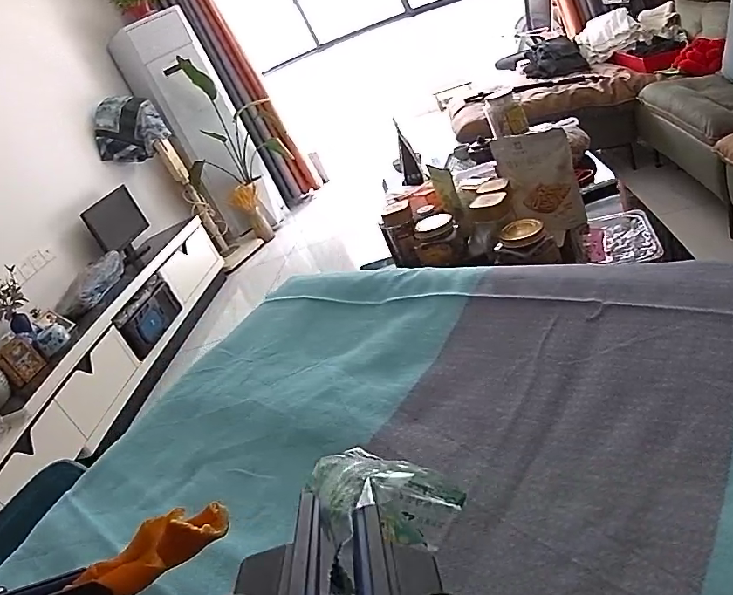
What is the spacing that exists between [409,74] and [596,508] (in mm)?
4908

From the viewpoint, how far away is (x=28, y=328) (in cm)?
185.6

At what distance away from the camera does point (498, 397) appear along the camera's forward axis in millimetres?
255

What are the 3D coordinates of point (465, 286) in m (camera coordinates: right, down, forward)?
(0.063, -0.008, 0.339)

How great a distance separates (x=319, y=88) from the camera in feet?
15.613

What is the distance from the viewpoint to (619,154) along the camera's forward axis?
2.197m

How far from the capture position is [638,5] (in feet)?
8.507

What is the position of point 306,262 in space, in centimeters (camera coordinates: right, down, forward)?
(-30.5, -18.4, 275.5)

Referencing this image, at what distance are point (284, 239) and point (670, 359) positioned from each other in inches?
121.45

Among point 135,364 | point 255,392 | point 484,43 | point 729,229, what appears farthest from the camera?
point 484,43

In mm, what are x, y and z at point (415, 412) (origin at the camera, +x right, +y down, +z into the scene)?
(25, 58, 268)

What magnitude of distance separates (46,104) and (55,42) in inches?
20.80

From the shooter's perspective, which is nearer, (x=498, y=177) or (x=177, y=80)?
(x=498, y=177)

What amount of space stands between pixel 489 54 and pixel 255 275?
3.086 meters

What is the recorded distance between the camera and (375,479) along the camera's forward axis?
0.462ft

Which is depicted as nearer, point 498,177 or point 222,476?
point 222,476

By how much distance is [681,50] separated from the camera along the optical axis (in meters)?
1.864

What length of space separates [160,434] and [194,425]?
0.031 m

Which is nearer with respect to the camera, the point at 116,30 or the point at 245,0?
the point at 116,30

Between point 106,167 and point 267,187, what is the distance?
1082 millimetres

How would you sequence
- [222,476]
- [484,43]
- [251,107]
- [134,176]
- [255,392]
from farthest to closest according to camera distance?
[484,43], [251,107], [134,176], [255,392], [222,476]

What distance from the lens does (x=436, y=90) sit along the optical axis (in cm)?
460.7

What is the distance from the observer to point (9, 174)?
6.838 feet
